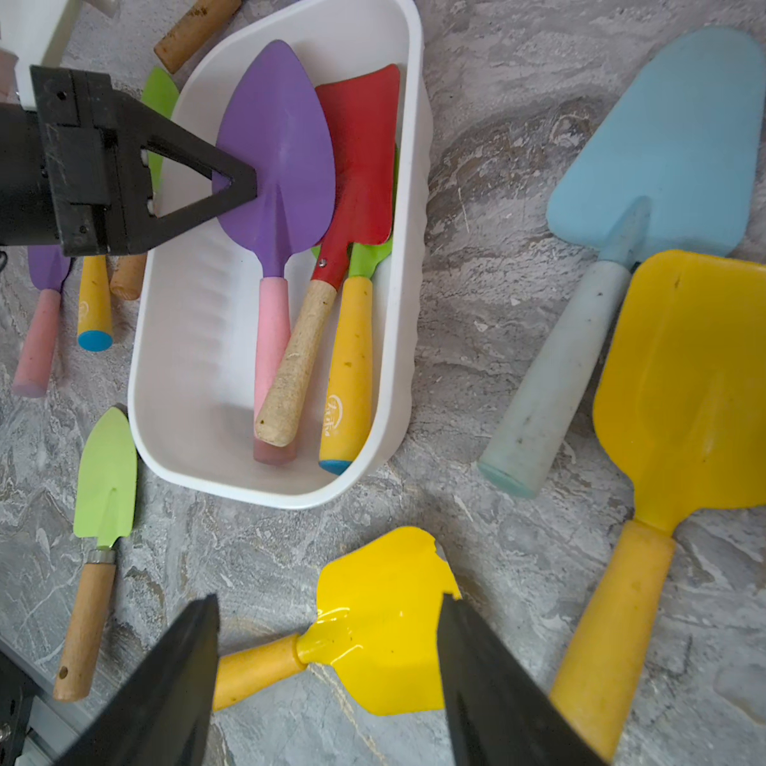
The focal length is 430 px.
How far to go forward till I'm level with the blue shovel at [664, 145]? About 5.9 in.
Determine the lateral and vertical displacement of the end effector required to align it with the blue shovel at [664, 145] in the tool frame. 5.7 in to the right, then 3.5 in up.
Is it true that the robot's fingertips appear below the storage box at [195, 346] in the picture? Yes.
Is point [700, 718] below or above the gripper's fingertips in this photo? Below.
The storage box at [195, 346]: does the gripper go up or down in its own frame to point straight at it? Down.
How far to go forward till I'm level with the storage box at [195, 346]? About 7.9 in.
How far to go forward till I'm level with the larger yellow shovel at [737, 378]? About 3.4 in.
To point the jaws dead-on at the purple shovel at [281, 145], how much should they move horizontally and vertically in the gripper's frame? 1.2 in to the left, then 3.5 in up.
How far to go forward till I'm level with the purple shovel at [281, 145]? About 8.3 in.
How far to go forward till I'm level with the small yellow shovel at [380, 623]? About 3.2 in.
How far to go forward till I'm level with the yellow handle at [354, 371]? About 5.5 in.
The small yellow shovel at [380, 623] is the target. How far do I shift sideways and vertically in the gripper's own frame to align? 0.9 in to the right, then 4.6 in down.
